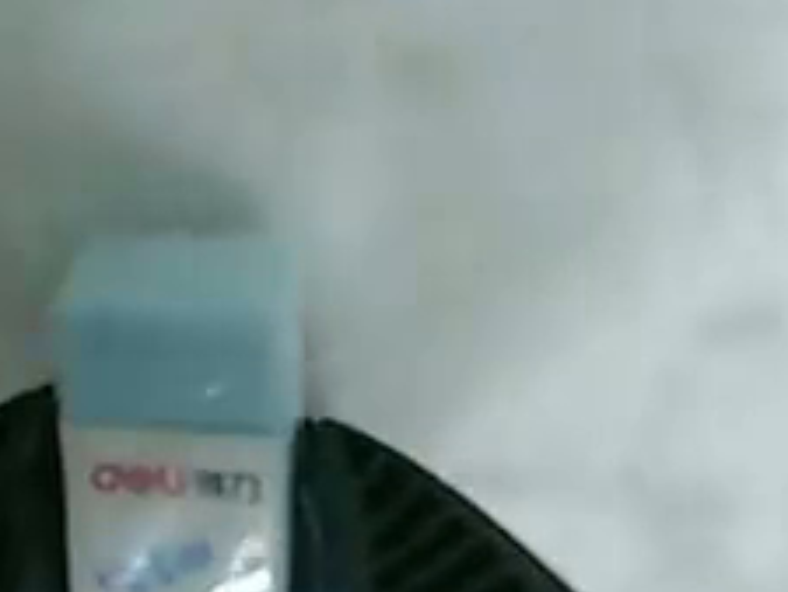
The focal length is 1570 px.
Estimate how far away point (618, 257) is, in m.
0.140
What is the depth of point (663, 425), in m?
0.147
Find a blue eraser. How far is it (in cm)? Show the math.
Pixel: (173, 331)
Endpoints: (53, 327), (298, 337)
Span in pixels = √((298 − 53)² + (337 − 327)²) = 245 px
Physical span ≈ 1.9 cm
Depth = focal length × physical span / span in pixels = 1570 × 1.9 / 245 = 12.2 cm
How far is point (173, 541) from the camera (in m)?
0.123
